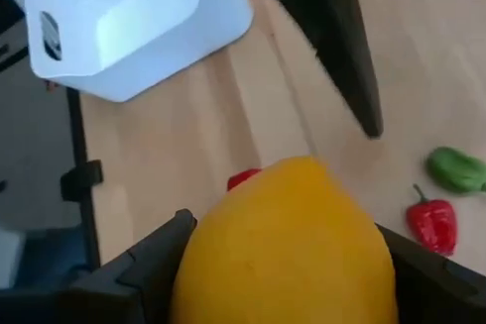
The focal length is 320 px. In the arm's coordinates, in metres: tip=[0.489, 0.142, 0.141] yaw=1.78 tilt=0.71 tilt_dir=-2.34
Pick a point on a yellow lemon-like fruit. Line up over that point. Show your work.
Yellow lemon-like fruit: pixel (285, 282)
Going straight down, the gripper lands at: (280, 226)
Error right in the picture ≈ 0.017 m
Error up in the picture ≈ -0.013 m
Picture right, in the arm's axes = (cos(yaw), sin(yaw)) = (cos(1.78), sin(1.78)) = (-0.208, 0.978)
Picture up, in the arm's axes = (-sin(yaw), cos(yaw)) = (-0.978, -0.208)
Move = error right × picture right + error up × picture up = 0.017 × (-0.208, 0.978) + (-0.013) × (-0.978, -0.208) = (0.009, 0.019) m
Goal = tip + move = (0.489, 0.142) + (0.009, 0.019) = (0.498, 0.161) m
Length of the move = √(0.009² + 0.019²) = 0.021 m
Lined up before the move (within 0.02 m)? 0.021 ≥ 0.02, so no
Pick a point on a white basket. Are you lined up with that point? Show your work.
White basket: pixel (124, 37)
Going straight down, the gripper lands at: (280, 226)
Error right in the picture ≈ -0.223 m
Error up in the picture ≈ 0.215 m
Picture right, in the arm's axes = (cos(yaw), sin(yaw)) = (cos(1.78), sin(1.78)) = (-0.208, 0.978)
Picture up, in the arm's axes = (-sin(yaw), cos(yaw)) = (-0.978, -0.208)
Move = error right × picture right + error up × picture up = -0.223 × (-0.208, 0.978) + 0.215 × (-0.978, -0.208) = (-0.164, -0.263) m
Goal = tip + move = (0.489, 0.142) + (-0.164, -0.263) = (0.325, -0.121) m
Length of the move = √((-0.164)² + (-0.263)²) = 0.310 m
Lined up (within 0.02 m)? 0.310 ≥ 0.02, so no
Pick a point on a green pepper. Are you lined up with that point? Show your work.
Green pepper: pixel (459, 172)
Going straight down, the gripper lands at: (280, 226)
Error right in the picture ≈ 0.073 m
Error up in the picture ≈ 0.037 m
Picture right, in the arm's axes = (cos(yaw), sin(yaw)) = (cos(1.78), sin(1.78)) = (-0.208, 0.978)
Picture up, in the arm's axes = (-sin(yaw), cos(yaw)) = (-0.978, -0.208)
Move = error right × picture right + error up × picture up = 0.073 × (-0.208, 0.978) + 0.037 × (-0.978, -0.208) = (-0.051, 0.064) m
Goal = tip + move = (0.489, 0.142) + (-0.051, 0.064) = (0.438, 0.206) m
Length of the move = √((-0.051)² + 0.064²) = 0.082 m
Lined up (within 0.02 m)? 0.082 ≥ 0.02, so no
